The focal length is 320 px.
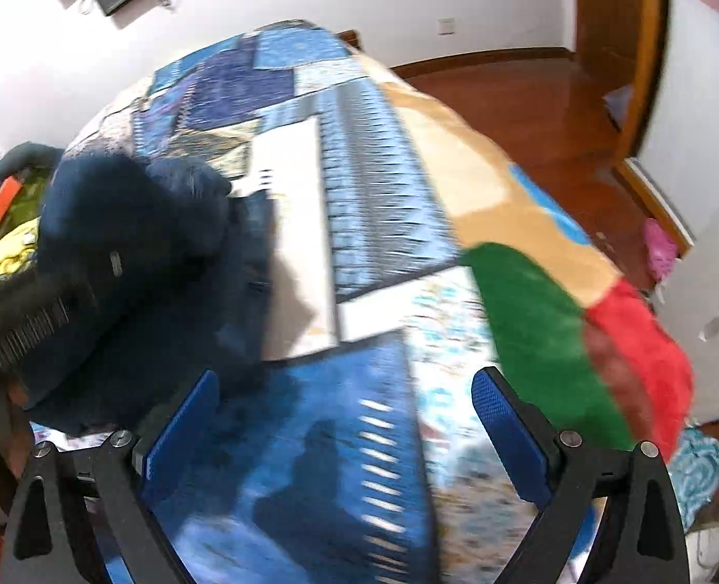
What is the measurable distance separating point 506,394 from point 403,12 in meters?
1.67

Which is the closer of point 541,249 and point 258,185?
point 541,249

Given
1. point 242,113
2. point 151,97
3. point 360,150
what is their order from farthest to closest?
1. point 151,97
2. point 242,113
3. point 360,150

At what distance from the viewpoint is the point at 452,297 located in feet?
0.61

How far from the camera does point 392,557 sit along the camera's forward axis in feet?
0.36

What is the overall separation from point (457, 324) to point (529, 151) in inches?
43.84

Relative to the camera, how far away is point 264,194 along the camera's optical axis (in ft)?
0.96

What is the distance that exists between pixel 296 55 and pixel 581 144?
1.08 meters

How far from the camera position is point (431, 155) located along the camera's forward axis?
0.859 ft

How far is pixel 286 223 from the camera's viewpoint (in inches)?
10.37

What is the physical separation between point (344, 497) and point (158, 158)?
1.678ft

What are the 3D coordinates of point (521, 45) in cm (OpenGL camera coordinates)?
(96.1, 139.8, -125.7)

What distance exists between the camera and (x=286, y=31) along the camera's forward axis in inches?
22.19

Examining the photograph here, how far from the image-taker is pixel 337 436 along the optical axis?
0.16m

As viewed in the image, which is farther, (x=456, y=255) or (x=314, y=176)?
(x=314, y=176)

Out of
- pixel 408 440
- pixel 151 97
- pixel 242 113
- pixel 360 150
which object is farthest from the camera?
pixel 151 97

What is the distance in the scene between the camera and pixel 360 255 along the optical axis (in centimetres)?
22.1

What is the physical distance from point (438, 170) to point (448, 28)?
157.7cm

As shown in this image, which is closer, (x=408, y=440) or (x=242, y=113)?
(x=408, y=440)

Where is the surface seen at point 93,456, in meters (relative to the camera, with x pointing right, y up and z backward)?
(-0.065, -0.042, -0.051)

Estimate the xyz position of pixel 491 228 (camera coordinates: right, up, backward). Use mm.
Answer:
(96, 46, -217)

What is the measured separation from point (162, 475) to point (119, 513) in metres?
0.02

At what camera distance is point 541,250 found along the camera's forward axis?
214 millimetres
